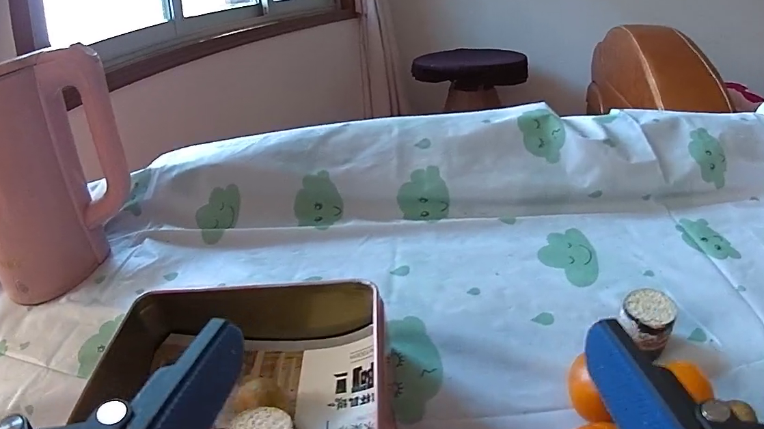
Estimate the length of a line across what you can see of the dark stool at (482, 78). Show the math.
Actual span ≈ 52.3 cm
Endpoints: (422, 82), (528, 76)
Span in pixels = √((528 - 422)² + (82 - 76)²) = 106 px
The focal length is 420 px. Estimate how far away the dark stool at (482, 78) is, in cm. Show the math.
Distance = focal length · actual span / span in pixels = 420 · 52.3 / 106 = 207.2 cm
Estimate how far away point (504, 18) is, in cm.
220.7
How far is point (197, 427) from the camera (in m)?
0.07
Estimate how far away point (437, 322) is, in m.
0.24
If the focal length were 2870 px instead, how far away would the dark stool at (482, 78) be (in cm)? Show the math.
Distance = focal length · actual span / span in pixels = 2870 · 52.3 / 106 = 1416.0 cm
